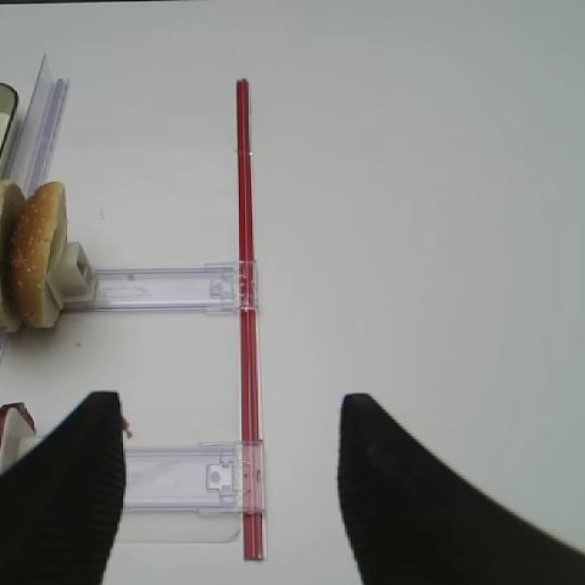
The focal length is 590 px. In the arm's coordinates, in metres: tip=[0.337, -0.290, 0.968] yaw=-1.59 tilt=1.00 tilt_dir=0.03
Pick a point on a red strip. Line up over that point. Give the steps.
Red strip: pixel (249, 356)
Where the gripper would land: below the picture
Offset right in the picture ~ -0.003 m
Offset up in the picture ~ 0.133 m
Picture right, in the arm's axes = (cos(yaw), sin(yaw)) = (cos(-1.59), sin(-1.59)) = (-0.019, -1.000)
Picture up, in the arm's axes = (-sin(yaw), cos(yaw)) = (1.000, -0.019)
Move = offset right * picture right + offset up * picture up = -0.003 * (-0.019, -1.000) + 0.133 * (1.000, -0.019) = (0.133, 0.000) m
Target = tip + move = (0.337, -0.290) + (0.133, 0.000) = (0.470, -0.290) m
Length of the move = sqrt(0.133**2 + 0.000**2) = 0.133 m
Lined up already (within 0.02 m)? 0.133 >= 0.02, so no
